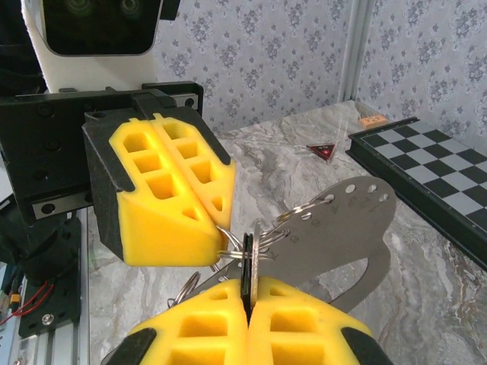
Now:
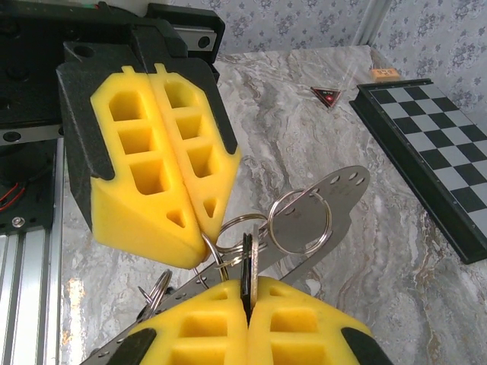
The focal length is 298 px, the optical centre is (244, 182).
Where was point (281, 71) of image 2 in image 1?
[276, 137]
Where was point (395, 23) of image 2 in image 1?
[370, 77]
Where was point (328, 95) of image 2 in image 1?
[324, 149]
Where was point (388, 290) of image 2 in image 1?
[431, 331]
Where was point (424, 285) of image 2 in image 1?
[469, 320]
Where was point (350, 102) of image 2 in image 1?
[346, 151]
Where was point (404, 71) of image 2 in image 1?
[391, 114]
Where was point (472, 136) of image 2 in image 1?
[473, 159]
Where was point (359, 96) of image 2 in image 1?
[353, 144]
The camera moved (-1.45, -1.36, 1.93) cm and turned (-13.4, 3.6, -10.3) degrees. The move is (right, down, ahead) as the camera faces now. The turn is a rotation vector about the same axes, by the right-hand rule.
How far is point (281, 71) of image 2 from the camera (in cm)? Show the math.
In image 1: (276, 137)
Lens distortion: small
Corrected for the turn = (276, 137) rotated by (13.4, -3.6, 10.3) degrees = (273, 68)
Disparity in x = 273 − 281 = -8 px, too small to triangulate
Estimated depth ≈ 64.7 cm
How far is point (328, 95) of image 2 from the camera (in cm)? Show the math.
In image 1: (324, 149)
Lens distortion: small
Corrected for the turn = (324, 149) rotated by (13.4, -3.6, 10.3) degrees = (319, 91)
Disparity in x = 319 − 328 = -9 px, too small to triangulate
Estimated depth ≈ 60.5 cm
